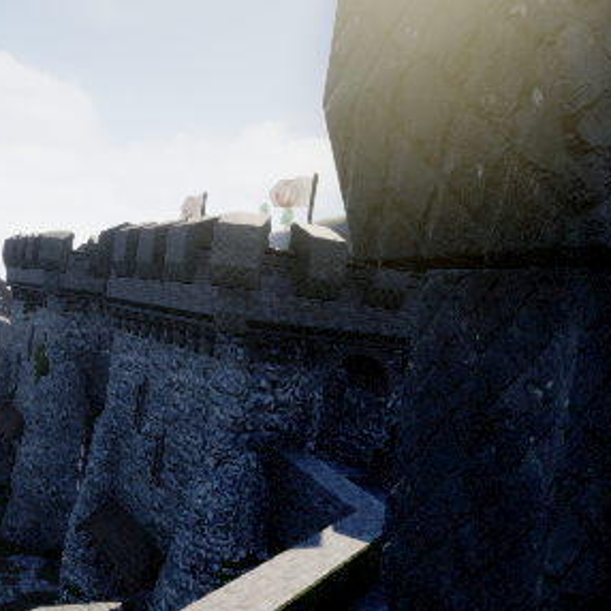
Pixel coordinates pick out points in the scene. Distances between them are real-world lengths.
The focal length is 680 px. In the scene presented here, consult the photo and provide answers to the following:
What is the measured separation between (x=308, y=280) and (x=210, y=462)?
6.20 metres

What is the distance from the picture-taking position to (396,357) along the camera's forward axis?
24108mm

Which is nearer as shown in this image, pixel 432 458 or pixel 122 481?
pixel 432 458

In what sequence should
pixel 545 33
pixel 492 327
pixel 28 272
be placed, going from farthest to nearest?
pixel 28 272 → pixel 492 327 → pixel 545 33

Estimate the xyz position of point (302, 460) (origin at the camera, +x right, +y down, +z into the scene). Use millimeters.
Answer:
(-259, 4579, 20234)

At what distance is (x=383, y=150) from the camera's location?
2.67 metres

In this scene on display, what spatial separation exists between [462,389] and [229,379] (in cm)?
1810

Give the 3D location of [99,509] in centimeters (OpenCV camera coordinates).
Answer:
(-821, 809, 2567)

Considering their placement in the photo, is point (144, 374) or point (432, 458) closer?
point (432, 458)

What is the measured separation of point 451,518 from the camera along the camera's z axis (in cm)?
255

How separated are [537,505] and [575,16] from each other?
1343mm

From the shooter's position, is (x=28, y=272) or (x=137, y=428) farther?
(x=28, y=272)

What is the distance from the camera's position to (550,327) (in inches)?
88.5

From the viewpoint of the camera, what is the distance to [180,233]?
842 inches

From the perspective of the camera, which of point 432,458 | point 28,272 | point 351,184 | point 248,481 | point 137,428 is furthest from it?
point 28,272

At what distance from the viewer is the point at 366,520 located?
50.1 ft

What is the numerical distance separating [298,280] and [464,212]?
60.8 feet

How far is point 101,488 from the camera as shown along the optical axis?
26247mm

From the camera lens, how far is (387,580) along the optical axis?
295cm

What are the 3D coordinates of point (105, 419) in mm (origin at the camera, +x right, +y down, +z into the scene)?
(-8307, 4739, 26915)

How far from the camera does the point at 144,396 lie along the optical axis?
24662 mm

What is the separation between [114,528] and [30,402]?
16.2m

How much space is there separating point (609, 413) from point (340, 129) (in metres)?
1.48
